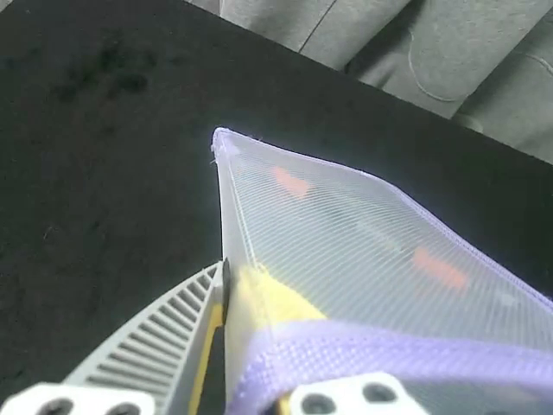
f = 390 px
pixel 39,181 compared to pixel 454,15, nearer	pixel 39,181
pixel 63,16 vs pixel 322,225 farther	pixel 63,16
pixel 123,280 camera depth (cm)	31.6
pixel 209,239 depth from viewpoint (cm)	33.0
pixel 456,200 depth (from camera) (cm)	35.1
